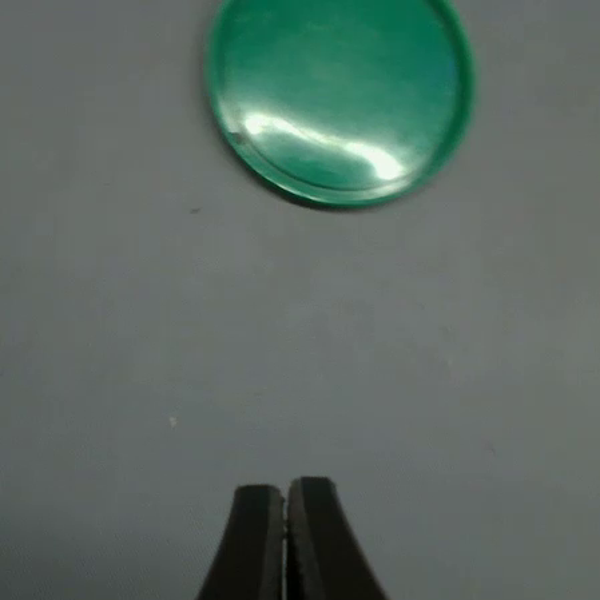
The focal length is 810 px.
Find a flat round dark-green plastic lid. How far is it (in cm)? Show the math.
Position in the image: (341, 94)
Endpoints: (211, 104), (471, 104)
Apparent size = 471 - 211 = 260 px
Physical size ≈ 8.6 cm
Depth = focal length * physical size / apparent size = 810 * 8.6 / 260 = 26.8 cm
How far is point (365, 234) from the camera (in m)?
0.266
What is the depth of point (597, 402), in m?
0.267
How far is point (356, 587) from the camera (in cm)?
13.7
